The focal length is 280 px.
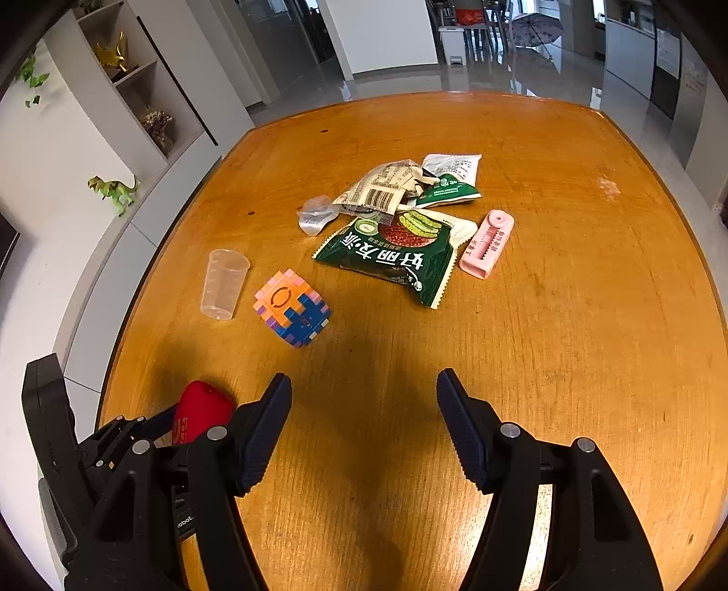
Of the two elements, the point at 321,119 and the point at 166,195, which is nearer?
the point at 321,119

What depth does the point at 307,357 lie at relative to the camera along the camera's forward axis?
0.206m

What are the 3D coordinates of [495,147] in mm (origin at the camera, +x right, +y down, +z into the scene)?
(161, -199, 277)

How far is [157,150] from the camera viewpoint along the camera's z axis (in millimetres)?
806

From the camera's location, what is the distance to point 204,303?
22.1 centimetres

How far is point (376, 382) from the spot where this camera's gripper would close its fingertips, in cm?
5.8

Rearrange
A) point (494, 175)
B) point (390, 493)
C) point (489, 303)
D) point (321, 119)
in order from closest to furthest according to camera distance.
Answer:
1. point (390, 493)
2. point (489, 303)
3. point (494, 175)
4. point (321, 119)

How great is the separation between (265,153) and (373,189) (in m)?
0.296

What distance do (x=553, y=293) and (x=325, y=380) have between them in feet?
0.606

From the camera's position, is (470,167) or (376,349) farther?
(470,167)

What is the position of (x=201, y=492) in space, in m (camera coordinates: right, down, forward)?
(-0.040, 0.045, 0.048)

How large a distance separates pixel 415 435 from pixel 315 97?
7.938 ft

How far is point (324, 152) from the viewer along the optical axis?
1.134 ft

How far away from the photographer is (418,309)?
203 millimetres

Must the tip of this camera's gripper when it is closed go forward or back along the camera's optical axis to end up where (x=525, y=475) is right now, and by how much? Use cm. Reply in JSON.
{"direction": "back", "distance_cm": 7.5}

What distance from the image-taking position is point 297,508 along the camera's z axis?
15.3 centimetres

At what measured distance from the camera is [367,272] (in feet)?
0.713

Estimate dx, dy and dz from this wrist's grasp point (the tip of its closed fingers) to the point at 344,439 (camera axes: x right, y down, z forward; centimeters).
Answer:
(-1.5, 5.0, 4.2)

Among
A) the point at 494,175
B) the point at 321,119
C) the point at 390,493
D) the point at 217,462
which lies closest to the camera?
the point at 217,462

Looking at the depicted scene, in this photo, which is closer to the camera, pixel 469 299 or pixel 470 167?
pixel 469 299

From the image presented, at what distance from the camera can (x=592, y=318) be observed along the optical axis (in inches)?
6.37

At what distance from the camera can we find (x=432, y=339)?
0.621 feet

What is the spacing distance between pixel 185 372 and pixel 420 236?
24.8 centimetres

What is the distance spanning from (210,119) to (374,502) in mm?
1614

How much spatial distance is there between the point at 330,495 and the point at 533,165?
14.75 inches

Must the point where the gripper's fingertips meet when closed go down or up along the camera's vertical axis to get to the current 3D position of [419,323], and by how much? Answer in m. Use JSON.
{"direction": "up", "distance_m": 0.026}

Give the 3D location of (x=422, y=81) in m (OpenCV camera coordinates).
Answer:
(0.425, -1.679, 1.524)
